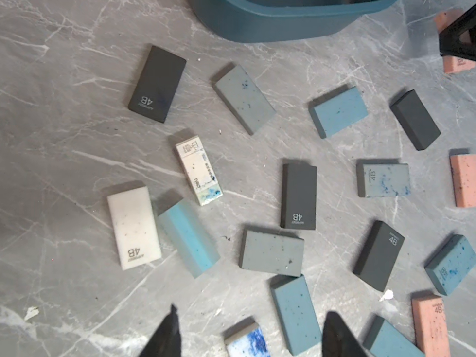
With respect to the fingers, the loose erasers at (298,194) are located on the right.
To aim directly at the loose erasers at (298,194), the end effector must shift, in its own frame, down.
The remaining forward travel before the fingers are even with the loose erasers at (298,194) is 137 mm.
